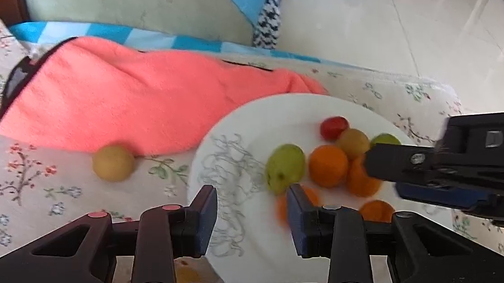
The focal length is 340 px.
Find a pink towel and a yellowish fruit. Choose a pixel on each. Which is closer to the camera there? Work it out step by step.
Pink towel: pixel (145, 98), depth ≈ 26.1 cm
Yellowish fruit: pixel (113, 163), depth ≈ 22.1 cm
Compare the depths: 22.1 < 26.1
Closer: yellowish fruit
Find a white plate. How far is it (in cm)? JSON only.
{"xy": [276, 116], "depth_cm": 28.4}
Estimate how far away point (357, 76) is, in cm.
36.3
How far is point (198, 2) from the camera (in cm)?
35.5
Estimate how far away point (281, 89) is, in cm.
30.2
